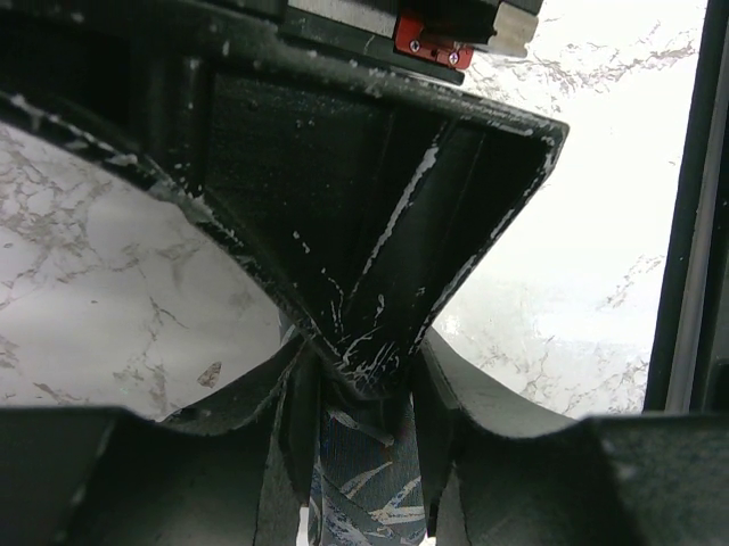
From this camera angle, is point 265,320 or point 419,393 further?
point 265,320

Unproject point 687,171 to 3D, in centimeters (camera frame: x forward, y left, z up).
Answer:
(22.7, -16.2, 5.3)

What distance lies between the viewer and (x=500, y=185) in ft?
0.258

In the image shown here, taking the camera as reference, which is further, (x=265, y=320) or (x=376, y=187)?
(x=265, y=320)

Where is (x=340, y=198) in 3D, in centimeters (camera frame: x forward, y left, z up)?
(7.5, 0.5, 1.3)

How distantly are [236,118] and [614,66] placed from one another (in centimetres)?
21.1

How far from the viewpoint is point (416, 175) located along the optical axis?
0.248 ft

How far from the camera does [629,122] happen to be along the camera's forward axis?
8.35 inches

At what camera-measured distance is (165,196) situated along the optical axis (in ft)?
0.198

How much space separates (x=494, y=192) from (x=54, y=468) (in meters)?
0.071

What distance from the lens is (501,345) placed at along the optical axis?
0.205 metres

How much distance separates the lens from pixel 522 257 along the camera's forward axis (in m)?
0.203

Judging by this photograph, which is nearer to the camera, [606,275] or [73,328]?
[73,328]

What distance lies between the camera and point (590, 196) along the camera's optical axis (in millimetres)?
210

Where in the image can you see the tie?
(362,489)

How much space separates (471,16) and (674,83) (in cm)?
19.8

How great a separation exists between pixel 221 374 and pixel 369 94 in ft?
0.453

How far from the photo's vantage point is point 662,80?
21.5cm
